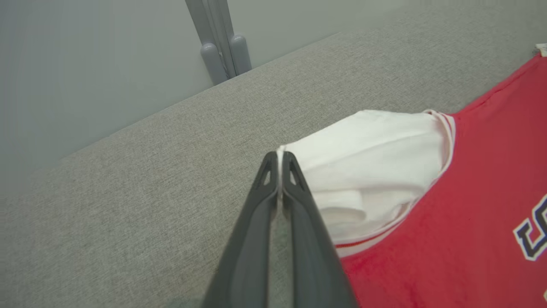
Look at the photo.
The spot at pixel (404, 249) — depth?
That's 0.13 m.
Please report the distance between the lens and the spot at pixel (261, 199).
Looks like 0.08 m.
What's the z-distance of the spot at pixel (133, 74) from the camera?
About 0.45 m.
Depth reading at the spot at pixel (311, 27)?
It's roughly 0.59 m from the lens.
If you measured straight from the spot at pixel (98, 85) to the spot at pixel (133, 74) with a ruler, what would you get?
That's roughly 0.07 m.
Find the distance between the spot at pixel (469, 266) and the camera.
I'd estimate 0.12 m.
